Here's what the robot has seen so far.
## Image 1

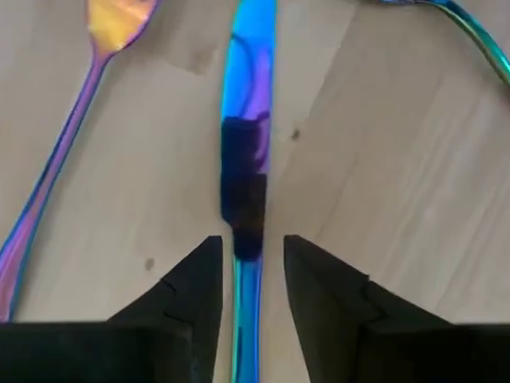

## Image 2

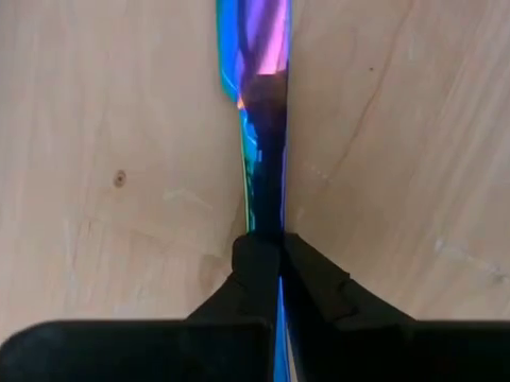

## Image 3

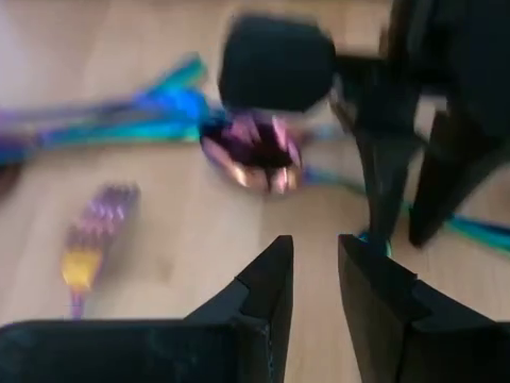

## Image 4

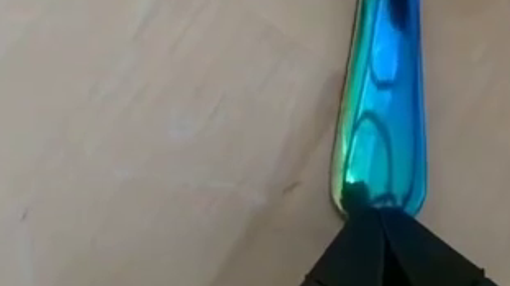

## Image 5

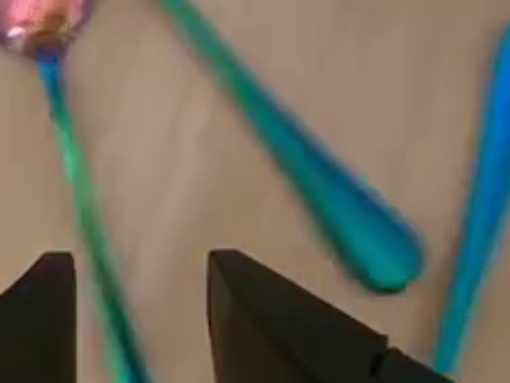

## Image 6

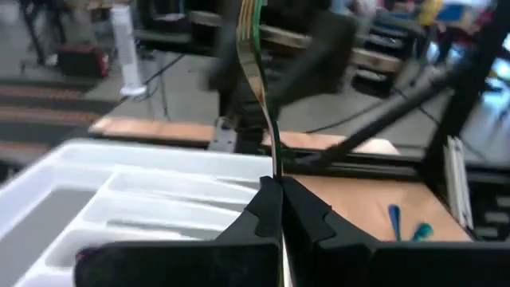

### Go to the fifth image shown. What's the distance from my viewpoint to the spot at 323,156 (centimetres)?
20.5

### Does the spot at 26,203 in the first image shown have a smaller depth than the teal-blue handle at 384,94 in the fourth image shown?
No.

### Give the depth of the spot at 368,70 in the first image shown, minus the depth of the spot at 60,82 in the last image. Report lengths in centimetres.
-286.5

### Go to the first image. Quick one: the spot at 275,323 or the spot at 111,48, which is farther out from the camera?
spot at 275,323

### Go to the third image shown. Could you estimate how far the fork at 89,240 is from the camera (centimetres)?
21.1

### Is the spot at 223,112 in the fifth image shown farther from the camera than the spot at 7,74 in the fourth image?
Yes.

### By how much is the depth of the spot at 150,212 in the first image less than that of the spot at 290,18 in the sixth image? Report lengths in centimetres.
4.9

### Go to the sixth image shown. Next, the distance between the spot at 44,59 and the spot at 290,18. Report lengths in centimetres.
438.1

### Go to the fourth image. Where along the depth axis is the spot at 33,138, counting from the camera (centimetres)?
11.4

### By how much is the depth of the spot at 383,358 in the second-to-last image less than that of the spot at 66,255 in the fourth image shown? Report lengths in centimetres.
3.1

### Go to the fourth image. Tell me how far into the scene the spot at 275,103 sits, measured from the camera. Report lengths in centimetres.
11.4

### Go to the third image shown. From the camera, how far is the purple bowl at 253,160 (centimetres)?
21.1

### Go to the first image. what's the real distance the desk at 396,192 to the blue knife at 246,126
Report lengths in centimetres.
7.6

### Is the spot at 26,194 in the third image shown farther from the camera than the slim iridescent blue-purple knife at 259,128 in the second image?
Yes.

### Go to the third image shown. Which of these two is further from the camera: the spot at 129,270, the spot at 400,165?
spot at 129,270

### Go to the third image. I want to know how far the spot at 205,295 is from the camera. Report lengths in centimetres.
19.6

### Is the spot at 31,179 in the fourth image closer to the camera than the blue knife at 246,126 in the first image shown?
Yes.

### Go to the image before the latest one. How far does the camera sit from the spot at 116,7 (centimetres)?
20.4

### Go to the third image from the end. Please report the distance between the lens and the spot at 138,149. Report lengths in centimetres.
11.3

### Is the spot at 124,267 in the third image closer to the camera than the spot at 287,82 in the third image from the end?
No.

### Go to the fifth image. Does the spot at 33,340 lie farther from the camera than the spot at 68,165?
No.

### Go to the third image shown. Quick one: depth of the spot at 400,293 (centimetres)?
6.5

